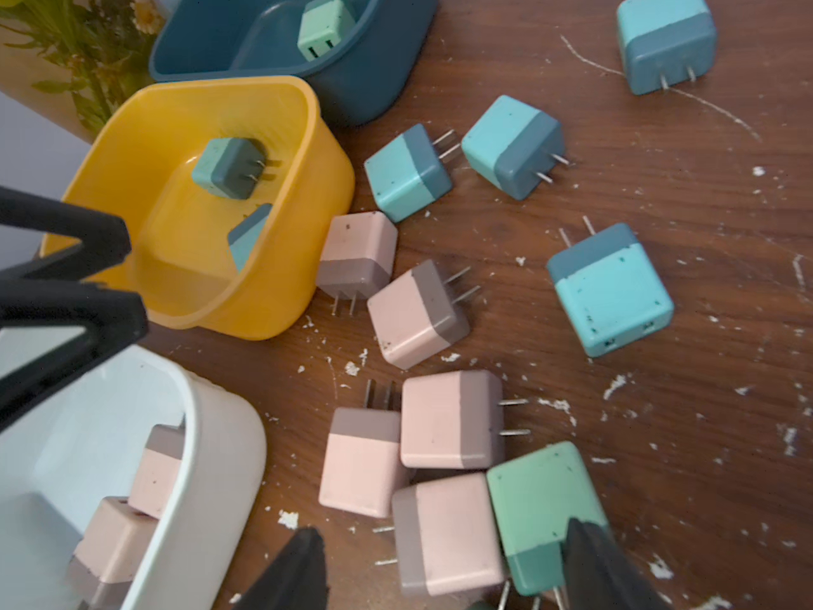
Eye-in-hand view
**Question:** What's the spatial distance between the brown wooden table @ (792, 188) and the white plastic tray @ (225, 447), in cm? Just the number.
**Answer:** 31.7

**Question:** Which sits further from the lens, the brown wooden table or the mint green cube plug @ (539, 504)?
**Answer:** brown wooden table

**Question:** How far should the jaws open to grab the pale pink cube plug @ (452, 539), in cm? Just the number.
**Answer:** 4.6

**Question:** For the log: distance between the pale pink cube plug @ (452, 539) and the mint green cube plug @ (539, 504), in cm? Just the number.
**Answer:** 4.1

